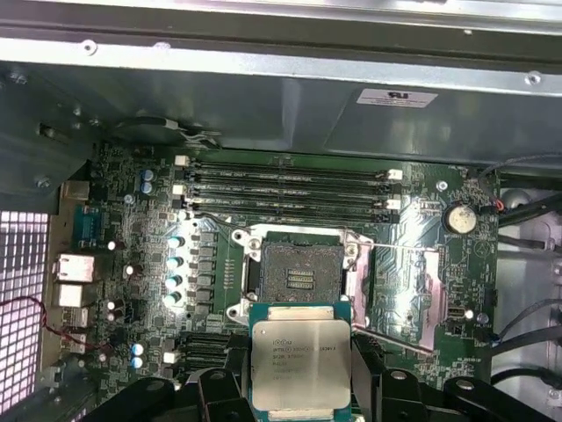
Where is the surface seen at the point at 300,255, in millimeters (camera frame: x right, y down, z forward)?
(15, 28, 252)

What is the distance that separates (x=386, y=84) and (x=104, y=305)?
0.243 m

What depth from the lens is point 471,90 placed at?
4.29 inches

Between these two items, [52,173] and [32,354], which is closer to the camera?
[52,173]

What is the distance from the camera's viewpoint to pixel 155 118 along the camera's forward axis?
20.5 centimetres

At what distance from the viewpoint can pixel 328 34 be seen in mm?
107

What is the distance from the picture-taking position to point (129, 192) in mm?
258

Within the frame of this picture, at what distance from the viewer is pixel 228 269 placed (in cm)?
25.5

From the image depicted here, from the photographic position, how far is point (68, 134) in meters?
0.188

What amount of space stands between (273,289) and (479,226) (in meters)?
0.159

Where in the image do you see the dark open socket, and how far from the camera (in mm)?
(297,272), 251 mm

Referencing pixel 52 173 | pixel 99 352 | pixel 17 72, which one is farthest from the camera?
pixel 99 352

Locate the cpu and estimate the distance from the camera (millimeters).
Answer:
[300, 362], 150 millimeters

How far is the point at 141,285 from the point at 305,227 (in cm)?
12.7

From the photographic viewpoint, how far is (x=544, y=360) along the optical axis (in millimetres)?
266

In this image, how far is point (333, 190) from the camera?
0.254m

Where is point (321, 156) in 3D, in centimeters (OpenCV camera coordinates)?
(3.1, -4.4, 25.6)

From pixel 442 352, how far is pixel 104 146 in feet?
0.962

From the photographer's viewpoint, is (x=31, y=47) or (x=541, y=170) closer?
(x=31, y=47)
